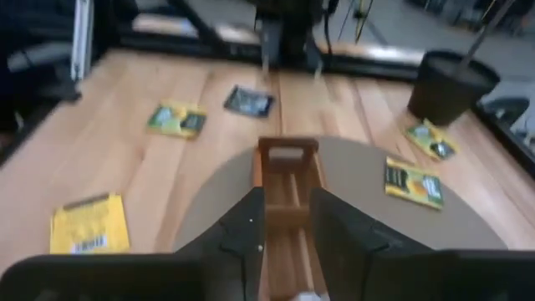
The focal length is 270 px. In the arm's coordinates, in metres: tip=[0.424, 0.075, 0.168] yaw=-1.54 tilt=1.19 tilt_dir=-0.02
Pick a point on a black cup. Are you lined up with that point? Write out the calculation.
Black cup: pixel (446, 92)
Where the gripper would land if lowered straight down: below the image
Gap right in the image: about 0.291 m
Gap up in the image: about 0.314 m
Image right, in the arm's axes = (cos(yaw), sin(yaw)) = (cos(-1.54), sin(-1.54)) = (0.031, -1.000)
Image up, in the arm's axes = (-sin(yaw), cos(yaw)) = (1.000, 0.031)
Move = gap right * image right + gap up * image up = 0.291 * (0.031, -1.000) + 0.314 * (1.000, 0.031) = (0.323, -0.281) m
New position = tip + move = (0.424, 0.075) + (0.323, -0.281) = (0.747, -0.206) m
Length of the move = sqrt(0.323^2 + (-0.281)^2) = 0.428 m
Lined up (within 0.02 m)? 0.428 >= 0.02, so no
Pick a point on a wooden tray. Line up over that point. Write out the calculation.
Wooden tray: pixel (287, 166)
Where the gripper would land if lowered straight down: below the image
Gap right in the image: about 0.033 m
Gap up in the image: about 0.167 m
Image right, in the arm's axes = (cos(yaw), sin(yaw)) = (cos(-1.54), sin(-1.54)) = (0.031, -1.000)
Image up, in the arm's axes = (-sin(yaw), cos(yaw)) = (1.000, 0.031)
Move = gap right * image right + gap up * image up = 0.033 * (0.031, -1.000) + 0.167 * (1.000, 0.031) = (0.168, -0.028) m
New position = tip + move = (0.424, 0.075) + (0.168, -0.028) = (0.592, 0.047) m
Length of the move = sqrt(0.168^2 + (-0.028)^2) = 0.170 m
Lined up to begin with (within 0.02 m)? 0.170 >= 0.02, so no
